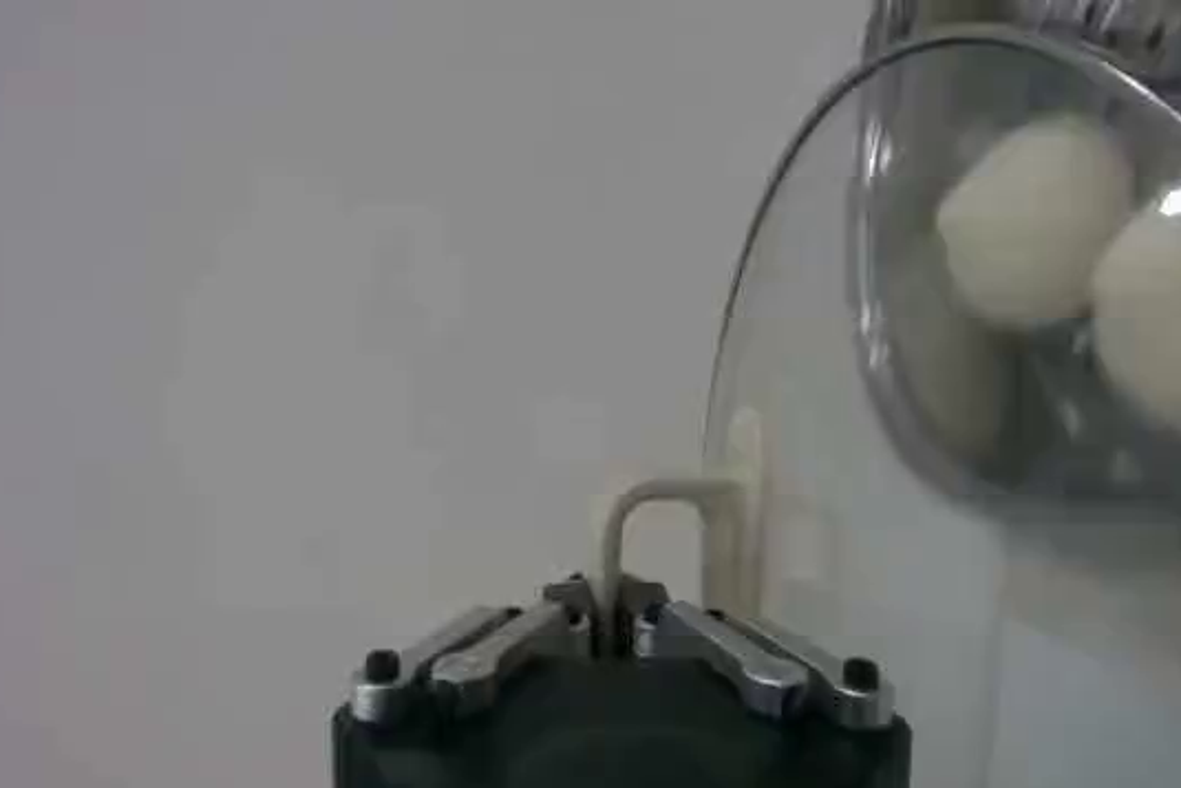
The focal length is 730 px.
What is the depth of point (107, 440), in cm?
53.7
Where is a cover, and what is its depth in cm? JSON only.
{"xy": [833, 597], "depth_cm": 54.7}
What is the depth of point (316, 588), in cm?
55.7
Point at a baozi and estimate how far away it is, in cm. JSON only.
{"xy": [1031, 210], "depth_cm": 25.2}
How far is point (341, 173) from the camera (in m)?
0.53
